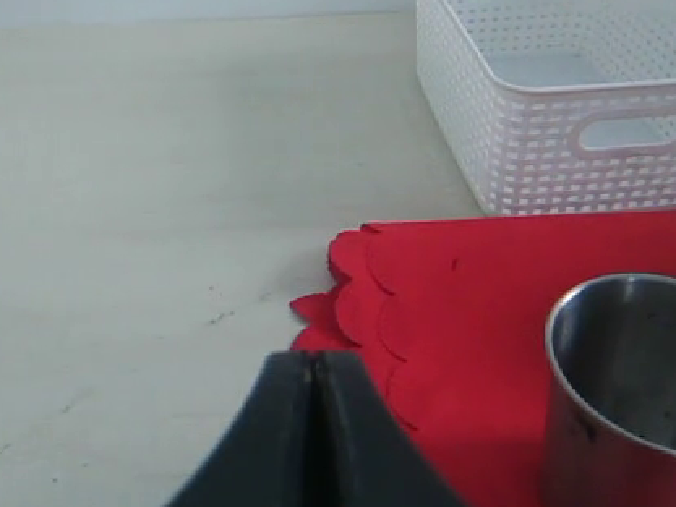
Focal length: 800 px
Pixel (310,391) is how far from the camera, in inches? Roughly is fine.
~4 inches
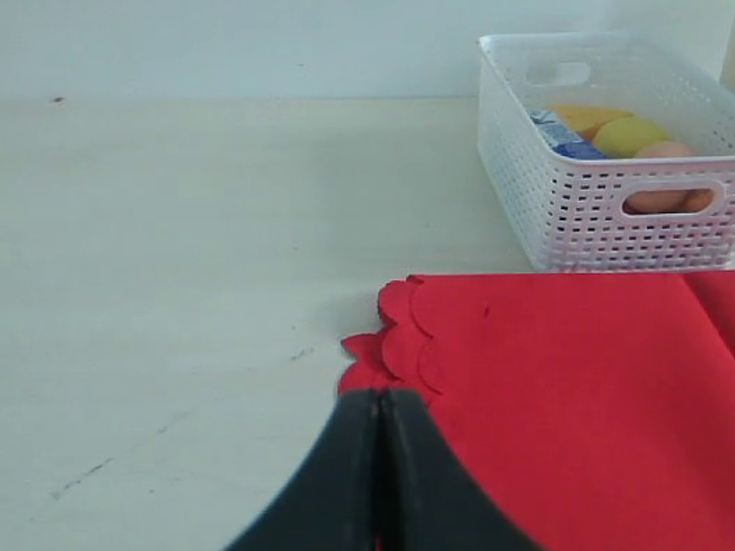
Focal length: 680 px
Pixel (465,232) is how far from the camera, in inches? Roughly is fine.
~19 inches
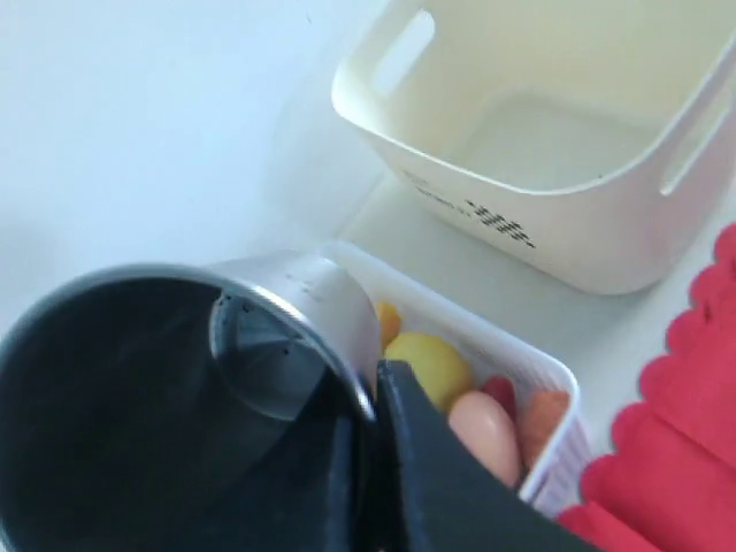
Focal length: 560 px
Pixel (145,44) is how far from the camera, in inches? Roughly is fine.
~15 inches
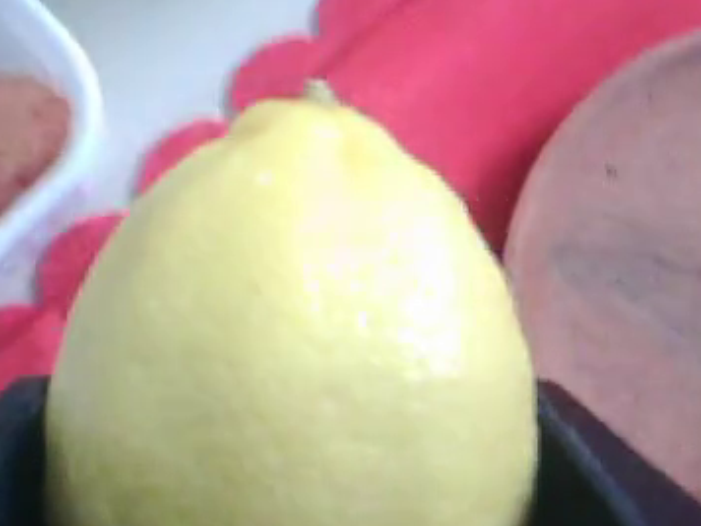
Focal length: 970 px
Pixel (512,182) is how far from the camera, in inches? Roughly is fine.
~11 inches
